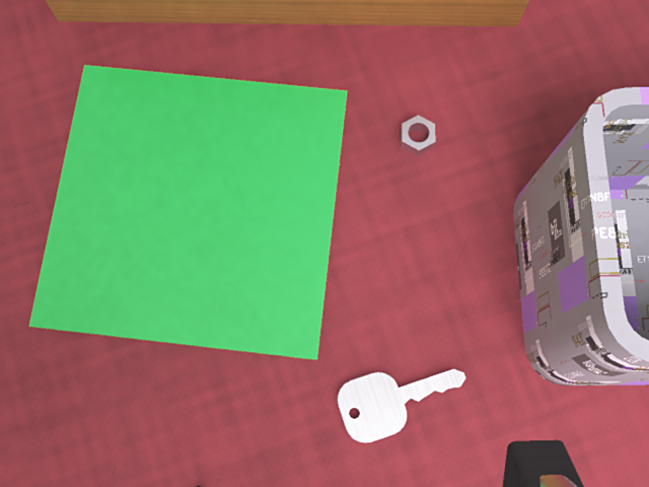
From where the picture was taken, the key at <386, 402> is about 26.7 cm away.
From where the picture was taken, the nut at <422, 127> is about 29.5 cm away.
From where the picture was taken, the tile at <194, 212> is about 28.6 cm away.
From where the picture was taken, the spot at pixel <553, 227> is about 24.2 cm away.
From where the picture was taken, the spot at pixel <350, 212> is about 28.9 cm away.
